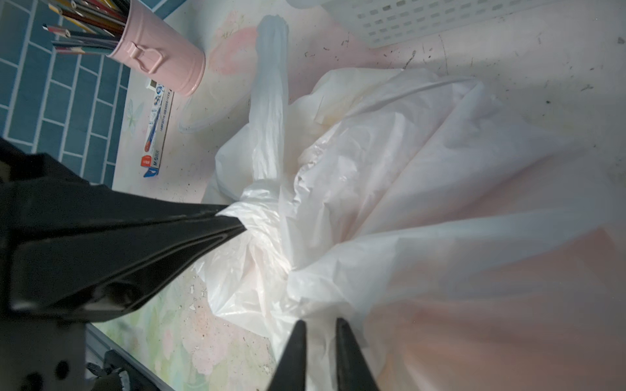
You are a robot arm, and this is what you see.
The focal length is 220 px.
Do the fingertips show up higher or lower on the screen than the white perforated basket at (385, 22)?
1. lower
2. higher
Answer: 1
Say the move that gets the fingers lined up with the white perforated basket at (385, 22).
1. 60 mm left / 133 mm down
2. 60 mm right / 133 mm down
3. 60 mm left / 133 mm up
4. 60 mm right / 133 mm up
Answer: 4
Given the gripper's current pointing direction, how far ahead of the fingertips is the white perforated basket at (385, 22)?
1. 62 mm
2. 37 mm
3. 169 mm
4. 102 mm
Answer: 3
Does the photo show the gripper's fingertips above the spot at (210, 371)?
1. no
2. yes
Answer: 2
